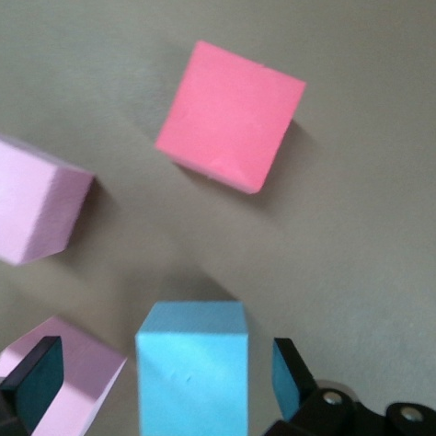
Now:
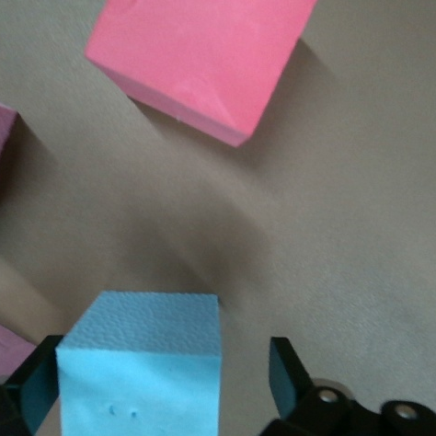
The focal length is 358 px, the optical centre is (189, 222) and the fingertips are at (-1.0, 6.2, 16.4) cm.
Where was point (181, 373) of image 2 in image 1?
[220, 349]
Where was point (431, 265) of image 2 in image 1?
[400, 274]
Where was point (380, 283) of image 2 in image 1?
[363, 289]
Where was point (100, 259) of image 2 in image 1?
[153, 280]
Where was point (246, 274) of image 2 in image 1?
[261, 286]
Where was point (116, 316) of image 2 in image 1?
[171, 315]
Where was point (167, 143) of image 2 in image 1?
[201, 192]
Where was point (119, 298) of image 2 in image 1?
[171, 304]
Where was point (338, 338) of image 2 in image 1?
[334, 332]
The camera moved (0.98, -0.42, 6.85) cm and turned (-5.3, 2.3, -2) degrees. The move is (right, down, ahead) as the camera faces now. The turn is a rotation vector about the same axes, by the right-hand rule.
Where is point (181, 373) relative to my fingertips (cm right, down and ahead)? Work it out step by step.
Same point in image 1: (220, 349)
Lens distortion: small
Corrected for the turn = (220, 349) rotated by (5.3, -2.3, 2) degrees = (201, 313)
Disparity in y = 313 - 373 = -60 px
Pixels from centre = 313 - 222 = 91 px
Depth = (focal length * move down - pixels from centre * move ahead) / disparity = (358 * (-0.42) - 91 * 6.85) / (-60) = (-150.36 - 623.35) / (-60) = -773.71 / (-60) = 12.9 cm
Right of the camera = (x - centre x) * depth / focal length = (181 - 189) * 12.9 / 358 = -0.3 cm
Down from the camera = (y - centre y) * depth / focal length = (373 - 222) * 12.9 / 358 = 5.4 cm
Offset = (right, down, depth) - fingertips = (-0.3, 5.4, 12.9) - (-1.0, 6.2, 16.4) = (0.7, -0.8, -3.5) cm
Between the fingers? maybe
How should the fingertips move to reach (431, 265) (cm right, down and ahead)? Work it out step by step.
Same point in image 1: (400, 274)
Lens distortion: small
Corrected for the turn = (400, 274) rotated by (5.3, -2.3, 2) degrees = (378, 247)
Disparity in x = 378 - 431 = -53 px
Pixels from centre = 378 - 189 = 189 px
Depth = (focal length * move right - pixels from centre * move ahead) / disparity = (358 * 0.98 - 189 * 6.85) / (-53) = (350.84 - 1294.65) / (-53) = -943.81 / (-53) = 17.8 cm
Right of the camera = (x - centre x) * depth / focal length = (431 - 189) * 17.8 / 358 = 12.0 cm
Down from the camera = (y - centre y) * depth / focal length = (265 - 222) * 17.8 / 358 = 2.1 cm
Offset = (right, down, depth) - fingertips = (12.0, 2.1, 17.8) - (-1.0, 6.2, 16.4) = (13.0, -4.1, 1.4) cm
Between the fingers? no
